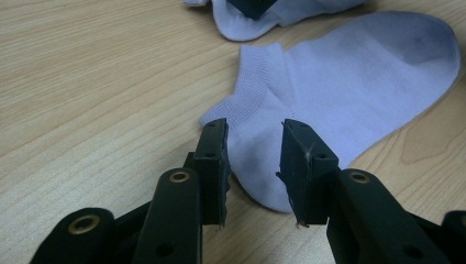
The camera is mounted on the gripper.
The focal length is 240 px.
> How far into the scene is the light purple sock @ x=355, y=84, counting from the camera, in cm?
roughly 15.4 centimetres
